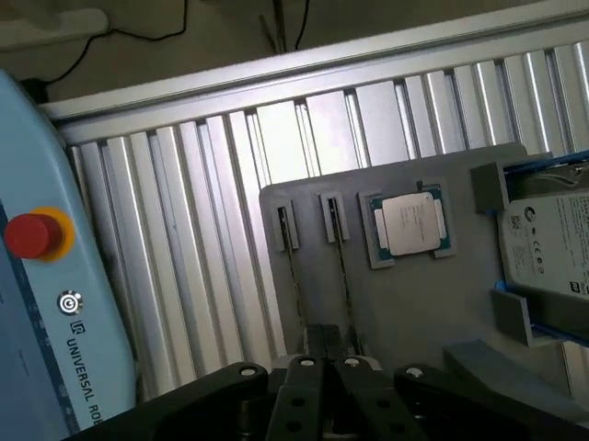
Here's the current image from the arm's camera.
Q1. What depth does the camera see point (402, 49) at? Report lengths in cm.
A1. Around 28.5 cm.

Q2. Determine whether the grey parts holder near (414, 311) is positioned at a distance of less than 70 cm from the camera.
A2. yes

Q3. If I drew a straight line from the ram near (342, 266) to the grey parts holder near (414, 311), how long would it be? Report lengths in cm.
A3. Approximately 6.8 cm.

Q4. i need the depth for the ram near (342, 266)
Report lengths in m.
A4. Roughly 0.264 m.

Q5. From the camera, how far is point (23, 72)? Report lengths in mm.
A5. Around 1146 mm.

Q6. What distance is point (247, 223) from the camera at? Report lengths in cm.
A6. 28.6 cm, roughly.

